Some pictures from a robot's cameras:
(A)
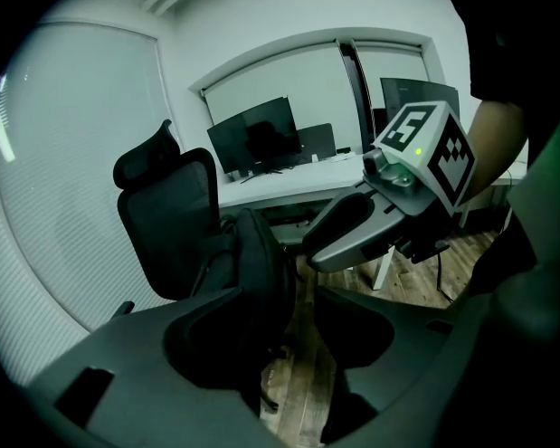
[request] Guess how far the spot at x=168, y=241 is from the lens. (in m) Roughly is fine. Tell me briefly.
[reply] Close to 0.44 m.
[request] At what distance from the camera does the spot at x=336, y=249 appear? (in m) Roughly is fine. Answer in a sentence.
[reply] It's 0.12 m away.
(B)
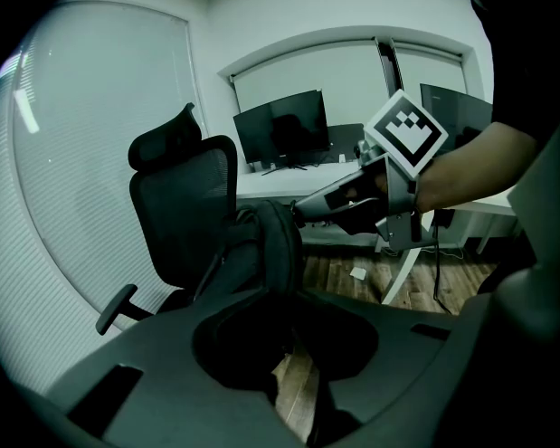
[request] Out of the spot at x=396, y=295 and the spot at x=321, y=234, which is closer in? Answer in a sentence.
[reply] The spot at x=396, y=295 is closest.
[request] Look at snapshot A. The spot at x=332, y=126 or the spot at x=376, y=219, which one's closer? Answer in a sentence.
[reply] It looks like the spot at x=376, y=219 is nearer.
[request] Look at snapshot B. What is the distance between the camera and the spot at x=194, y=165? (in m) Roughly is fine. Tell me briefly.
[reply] Estimated at 0.39 m.
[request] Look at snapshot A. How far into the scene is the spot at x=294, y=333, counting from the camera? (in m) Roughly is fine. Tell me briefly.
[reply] About 0.76 m from the camera.
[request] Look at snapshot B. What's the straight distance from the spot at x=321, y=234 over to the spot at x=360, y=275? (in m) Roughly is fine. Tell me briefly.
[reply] About 0.61 m apart.
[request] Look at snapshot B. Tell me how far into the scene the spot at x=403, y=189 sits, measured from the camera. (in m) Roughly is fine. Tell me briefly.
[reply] 0.10 m or so.
